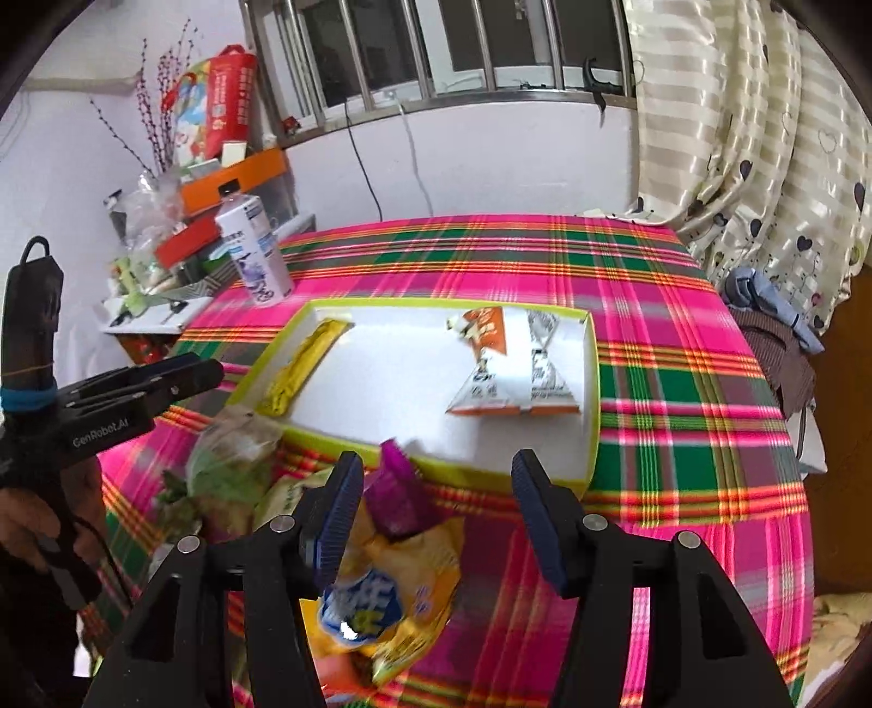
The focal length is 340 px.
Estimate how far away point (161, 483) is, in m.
0.236
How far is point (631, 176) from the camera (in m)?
0.526
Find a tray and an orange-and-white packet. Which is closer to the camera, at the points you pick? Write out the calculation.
Tray: at (392, 374), depth ≈ 28.1 cm
Orange-and-white packet: at (513, 377), depth ≈ 20.5 cm
Depths: 20.5 < 28.1
Closer to the camera: orange-and-white packet
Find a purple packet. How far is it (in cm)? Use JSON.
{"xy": [401, 510], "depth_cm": 16.9}
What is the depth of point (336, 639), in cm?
9.5
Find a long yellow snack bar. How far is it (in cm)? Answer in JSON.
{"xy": [289, 382], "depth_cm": 27.5}
